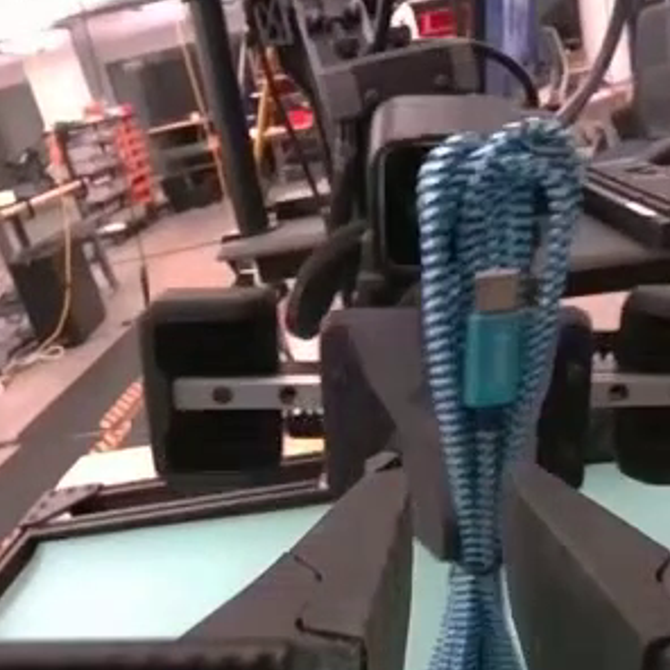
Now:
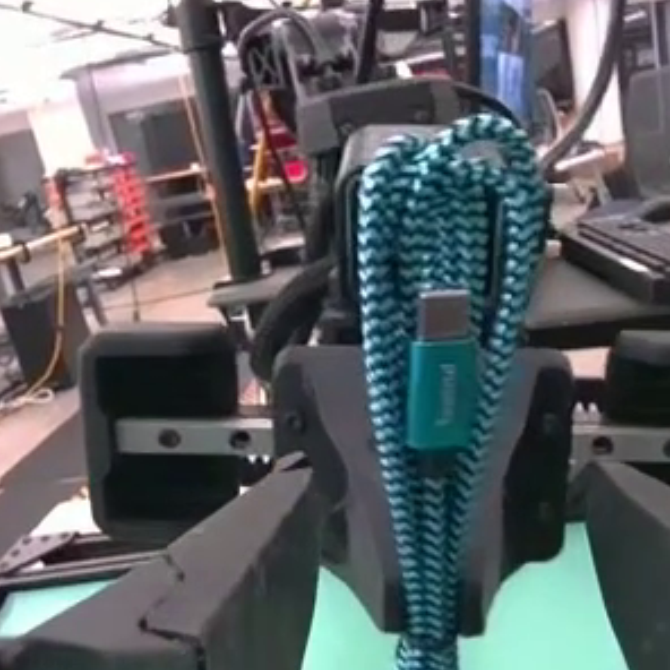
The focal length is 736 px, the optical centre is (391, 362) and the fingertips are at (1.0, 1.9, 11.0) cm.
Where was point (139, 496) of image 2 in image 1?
[193, 450]
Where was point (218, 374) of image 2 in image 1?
[262, 335]
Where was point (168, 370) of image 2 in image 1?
[220, 332]
